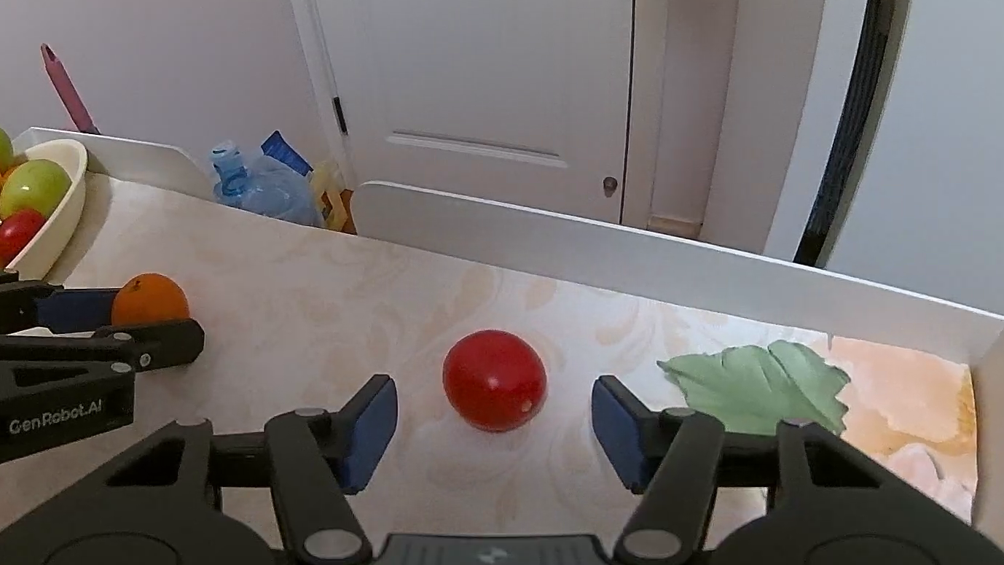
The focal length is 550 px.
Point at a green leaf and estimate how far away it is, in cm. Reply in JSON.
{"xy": [761, 385], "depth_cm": 16.9}
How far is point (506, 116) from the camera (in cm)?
121.3
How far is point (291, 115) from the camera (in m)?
1.313
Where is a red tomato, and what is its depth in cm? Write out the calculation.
Position in the image: (495, 379)
Opposite edges: (456, 342), (532, 417)
Apparent size = sqrt((532 - 456)**2 + (417 - 342)**2) = 107 px
True size ~ 3.4 cm
Depth = focal length * true size / apparent size = 550 * 3.4 / 107 = 17.5 cm
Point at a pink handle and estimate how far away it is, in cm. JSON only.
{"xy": [66, 90], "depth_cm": 45.4}
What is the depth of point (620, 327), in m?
0.194
